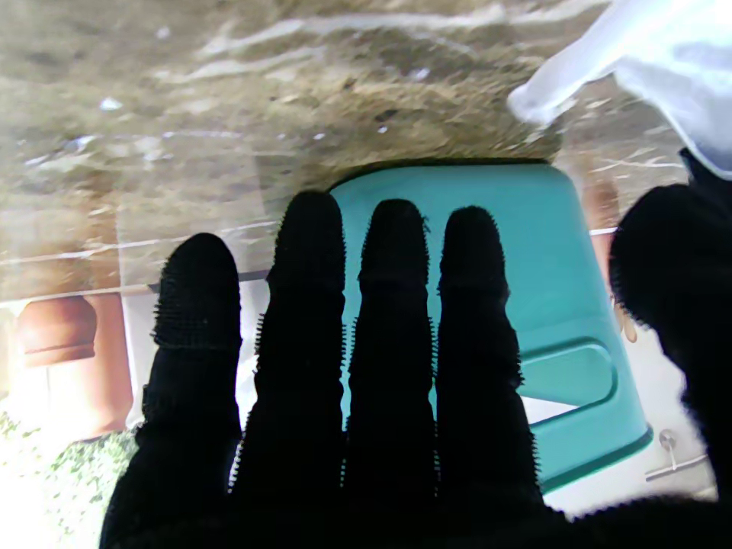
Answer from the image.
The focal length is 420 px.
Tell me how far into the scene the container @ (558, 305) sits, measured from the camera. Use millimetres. 193
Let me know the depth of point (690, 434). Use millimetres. 632
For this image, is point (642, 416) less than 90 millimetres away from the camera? no
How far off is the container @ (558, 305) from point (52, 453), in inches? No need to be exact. 21
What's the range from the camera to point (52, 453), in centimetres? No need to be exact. 46
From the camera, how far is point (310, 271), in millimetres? 102
